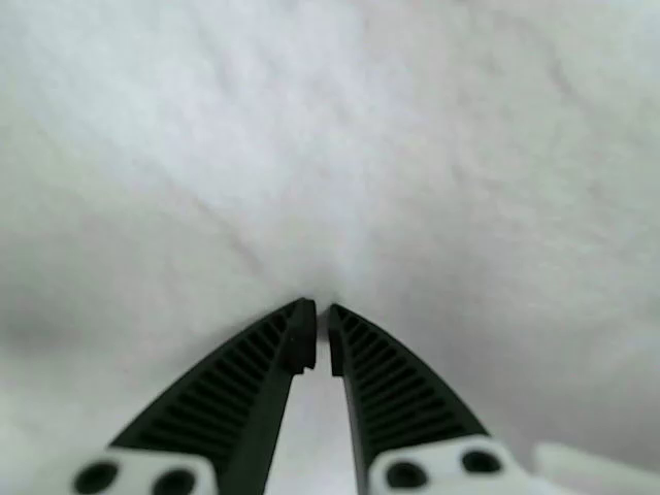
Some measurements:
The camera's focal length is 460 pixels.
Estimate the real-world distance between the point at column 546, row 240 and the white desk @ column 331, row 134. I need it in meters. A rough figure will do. Estimated: 0.08 m.
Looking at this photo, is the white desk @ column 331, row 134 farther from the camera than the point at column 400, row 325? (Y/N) N.
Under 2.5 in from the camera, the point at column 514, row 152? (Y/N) N.
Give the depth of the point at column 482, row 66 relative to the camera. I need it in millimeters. 133 mm from the camera.
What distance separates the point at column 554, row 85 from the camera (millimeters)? About 135 mm from the camera.
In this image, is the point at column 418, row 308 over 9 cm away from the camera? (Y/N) Y.
